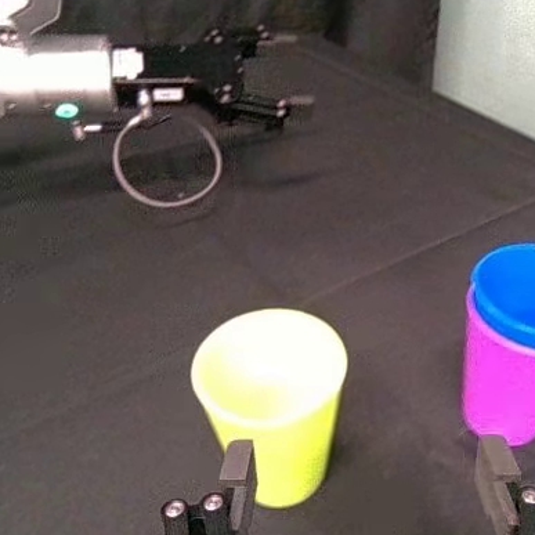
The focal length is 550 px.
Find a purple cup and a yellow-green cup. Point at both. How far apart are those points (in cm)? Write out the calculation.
Purple cup: pixel (517, 385), depth ≈ 24.8 cm
Yellow-green cup: pixel (268, 371), depth ≈ 26.1 cm
Difference across the image ≈ 11.5 cm
Depth difference = 26.1 − 24.8 = 1.3 cm
Total distance = √(difference across the image² + depth difference²) = √(11.5² + 1.3²) = 11.6 cm
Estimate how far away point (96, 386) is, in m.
0.321
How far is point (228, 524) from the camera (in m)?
0.151
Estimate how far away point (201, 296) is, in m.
0.382
